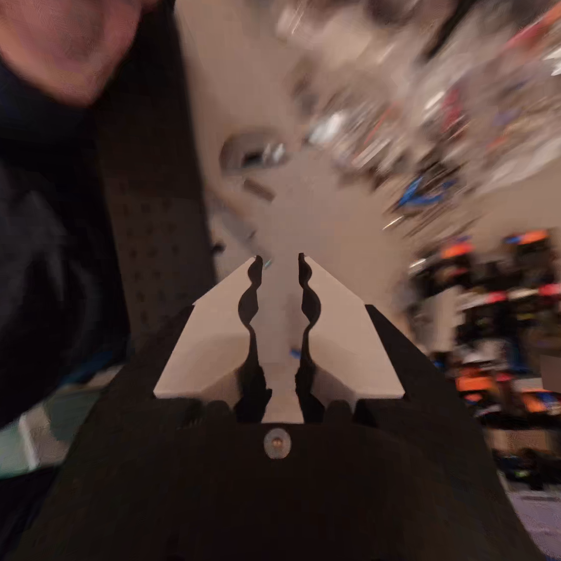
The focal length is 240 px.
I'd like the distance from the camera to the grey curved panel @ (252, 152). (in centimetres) about 21.4 cm
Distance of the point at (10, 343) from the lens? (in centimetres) about 22.1 cm
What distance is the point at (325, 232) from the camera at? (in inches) about 8.4 in
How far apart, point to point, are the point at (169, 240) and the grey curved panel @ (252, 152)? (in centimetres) about 11.0 cm
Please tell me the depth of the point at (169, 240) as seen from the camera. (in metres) about 0.218 m
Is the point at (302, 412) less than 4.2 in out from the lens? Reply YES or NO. NO
